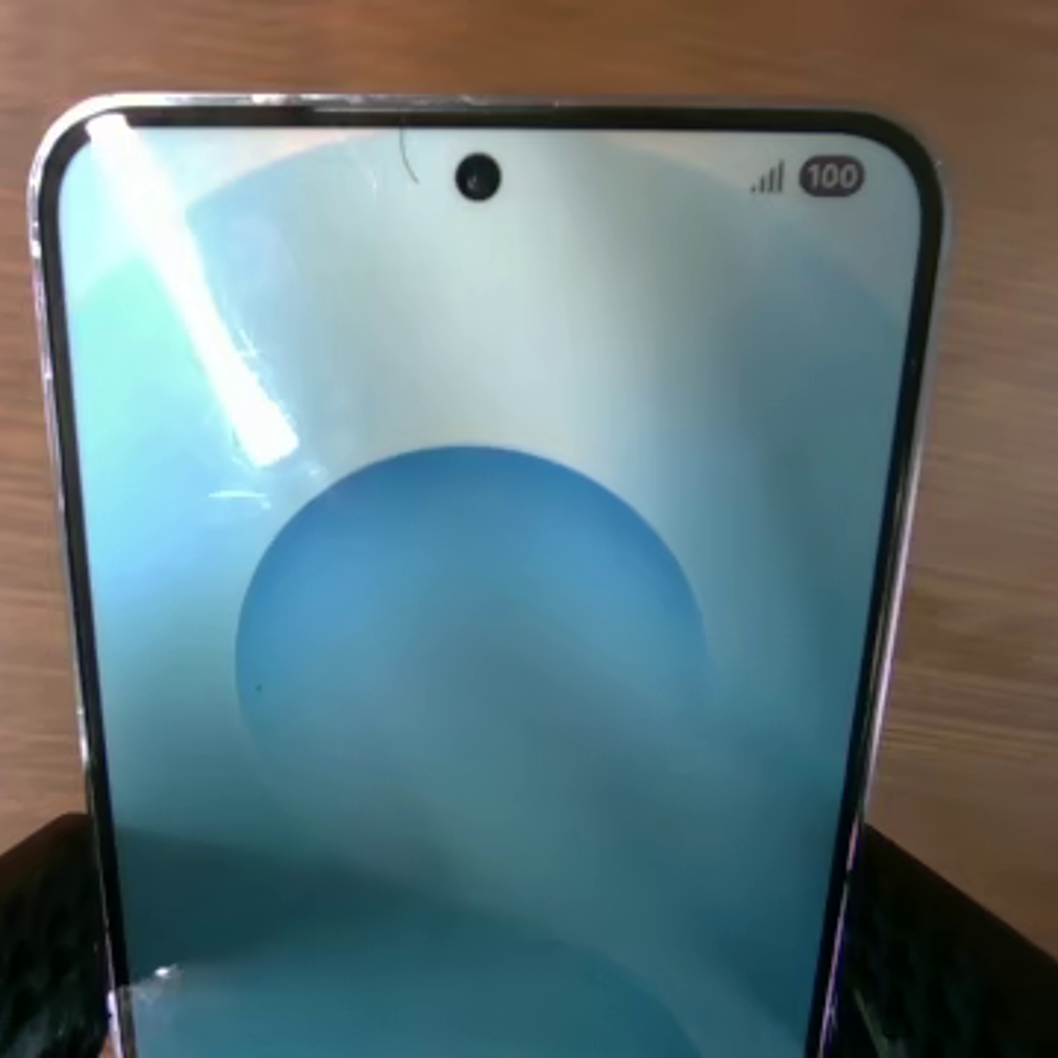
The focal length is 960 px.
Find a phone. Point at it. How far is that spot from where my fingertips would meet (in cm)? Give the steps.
Where the fingertips would meet: pixel (459, 868), depth ≈ 9.5 cm
Phone: pixel (483, 351), depth ≈ 7.3 cm
Forward = object depth − fingertip depth = 7.3 − 9.5 = -2.2 cm
Right of the fingertips ≈ 0.2 cm
Down from the fingertips ≈ -4.7 cm
Distance = √(forward² + right² + down²) = √((-2.2)² + 0.2² + (-4.7)²) = 5.2 cm
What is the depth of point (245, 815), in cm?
8.2
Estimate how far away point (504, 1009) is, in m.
0.09
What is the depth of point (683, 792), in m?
0.08
